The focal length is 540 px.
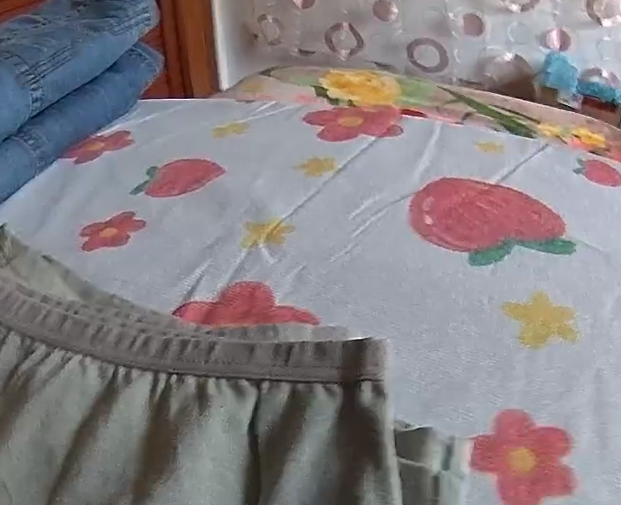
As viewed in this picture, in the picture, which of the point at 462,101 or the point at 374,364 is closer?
the point at 374,364

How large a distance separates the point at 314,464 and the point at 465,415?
2.48 inches

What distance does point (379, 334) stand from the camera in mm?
207

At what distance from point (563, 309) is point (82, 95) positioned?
367 mm

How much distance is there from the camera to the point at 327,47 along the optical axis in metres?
2.194

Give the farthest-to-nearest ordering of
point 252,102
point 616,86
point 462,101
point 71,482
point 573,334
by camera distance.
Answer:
1. point 616,86
2. point 462,101
3. point 252,102
4. point 573,334
5. point 71,482

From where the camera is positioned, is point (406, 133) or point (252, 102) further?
point (252, 102)

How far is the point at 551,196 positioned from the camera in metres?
0.301

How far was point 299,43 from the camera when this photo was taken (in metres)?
2.236

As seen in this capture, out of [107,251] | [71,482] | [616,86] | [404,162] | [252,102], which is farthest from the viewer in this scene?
[616,86]

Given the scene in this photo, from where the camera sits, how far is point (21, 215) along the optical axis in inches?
12.54

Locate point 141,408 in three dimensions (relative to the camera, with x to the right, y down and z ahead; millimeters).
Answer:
(-52, 45, 157)

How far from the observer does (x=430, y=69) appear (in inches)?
81.18

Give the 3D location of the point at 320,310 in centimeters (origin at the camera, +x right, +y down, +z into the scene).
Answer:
(0.4, 2.3, 21.9)

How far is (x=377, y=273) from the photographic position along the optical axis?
23.9 centimetres

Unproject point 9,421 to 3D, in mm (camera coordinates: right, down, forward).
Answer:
(-100, 49, 155)

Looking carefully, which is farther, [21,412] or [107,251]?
[107,251]

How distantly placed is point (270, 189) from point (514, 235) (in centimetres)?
13.3

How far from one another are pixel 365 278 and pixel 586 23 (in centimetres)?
196.7

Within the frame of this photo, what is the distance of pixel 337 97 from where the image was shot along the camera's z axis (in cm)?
127.4

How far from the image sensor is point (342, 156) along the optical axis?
0.343m

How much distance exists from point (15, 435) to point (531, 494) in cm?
16.5
